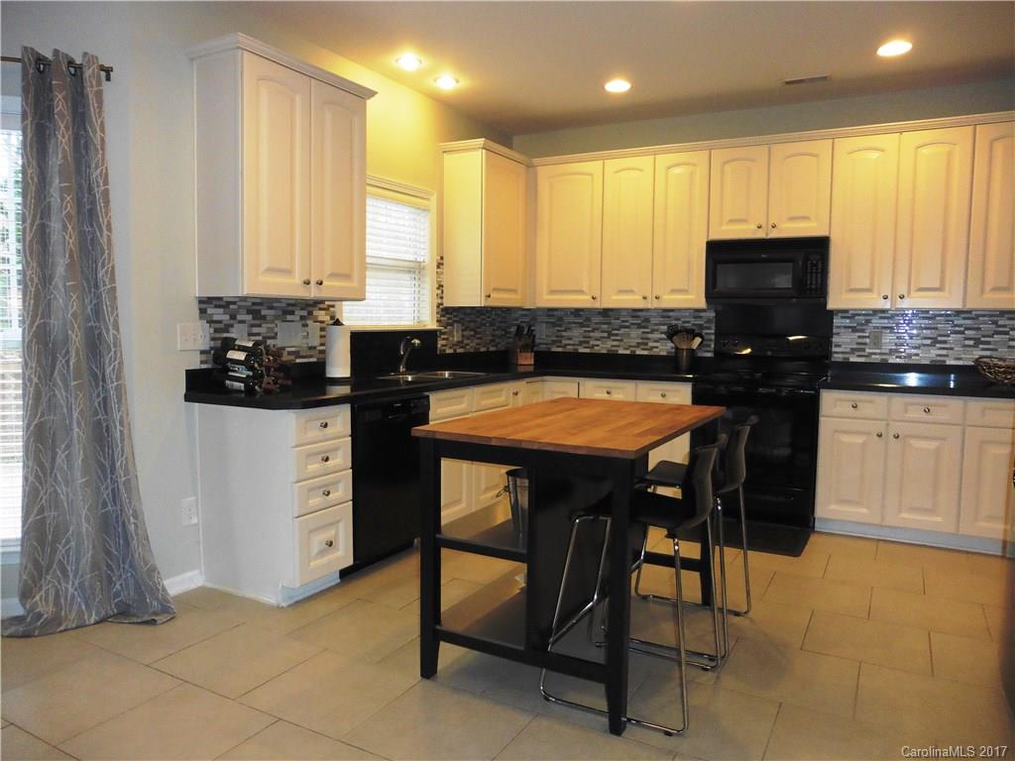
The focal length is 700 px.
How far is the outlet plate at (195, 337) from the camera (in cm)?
324.9
